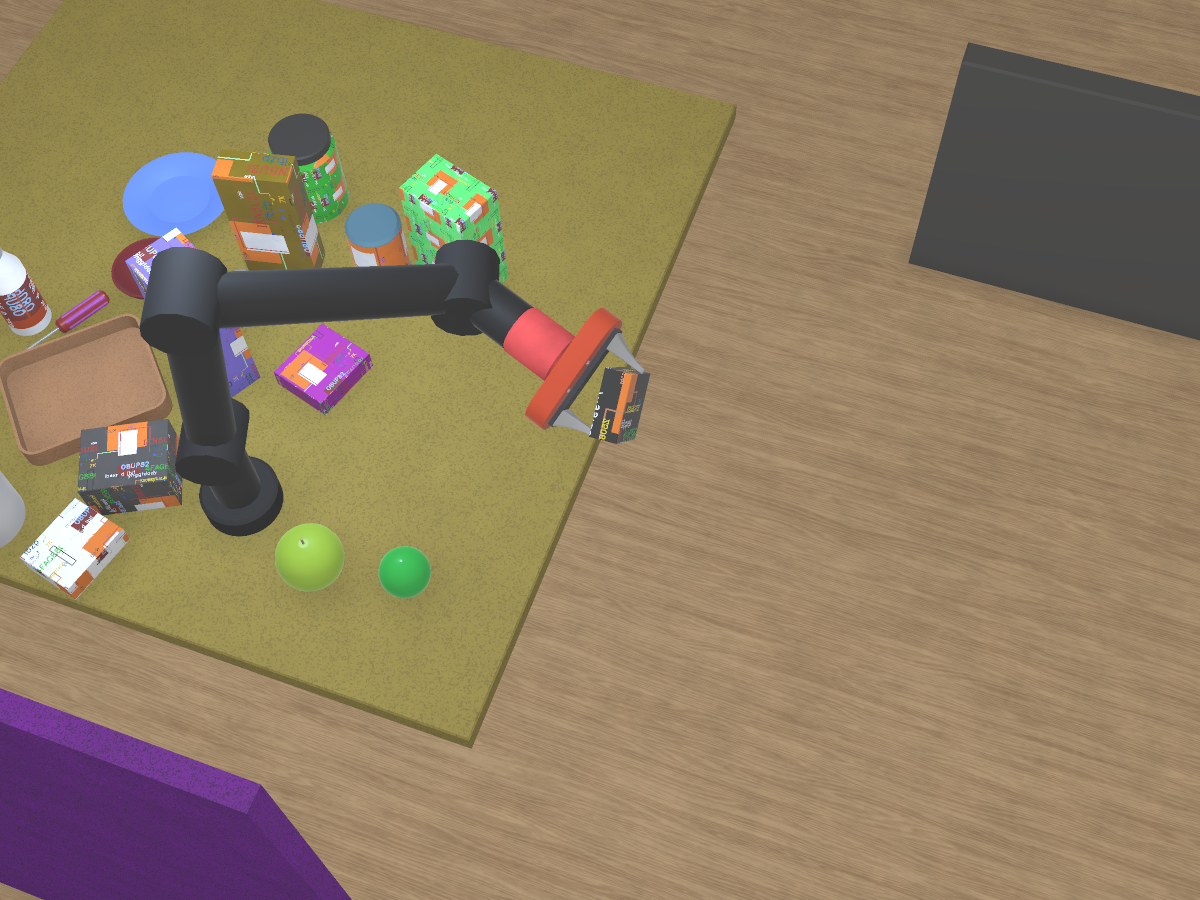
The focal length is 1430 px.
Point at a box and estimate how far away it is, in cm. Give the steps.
Location: (75, 548)
Edge pixels: (46, 579), (103, 516)
Apparent size = √((103 − 46)² + (579 − 516)²) = 85 px
Physical size ≈ 9.0 cm
Distance = focal length × physical size / apparent size = 1430 × 9.0 / 85 = 151.4 cm
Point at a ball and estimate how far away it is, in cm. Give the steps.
Location: (404, 572)
Edge pixels: (386, 554), (422, 590)
Apparent size = √((422 − 386)² + (590 − 554)²) = 51 px
Physical size ≈ 5.5 cm
Distance = focal length × physical size / apparent size = 1430 × 5.5 / 51 = 154.2 cm
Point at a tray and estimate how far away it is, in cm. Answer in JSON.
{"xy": [81, 387], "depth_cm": 170.7}
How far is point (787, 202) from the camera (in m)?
2.834
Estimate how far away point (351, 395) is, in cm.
169.5
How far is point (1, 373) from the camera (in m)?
1.700
